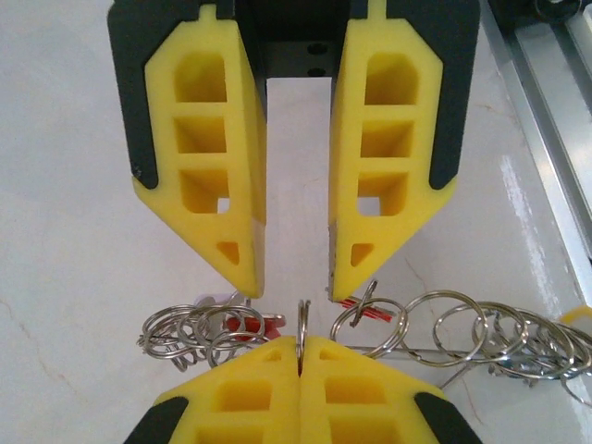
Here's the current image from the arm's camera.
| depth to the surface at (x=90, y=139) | 35 centimeters |
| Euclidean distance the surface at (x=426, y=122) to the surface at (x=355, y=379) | 5 centimeters |
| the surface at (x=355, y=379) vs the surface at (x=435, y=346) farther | the surface at (x=435, y=346) |
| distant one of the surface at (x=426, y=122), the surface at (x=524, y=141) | the surface at (x=524, y=141) |
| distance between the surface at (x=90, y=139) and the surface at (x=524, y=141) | 37 centimeters |
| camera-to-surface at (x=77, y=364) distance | 27 centimeters |
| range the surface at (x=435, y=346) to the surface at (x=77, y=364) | 26 centimeters |
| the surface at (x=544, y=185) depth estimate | 22 centimeters |
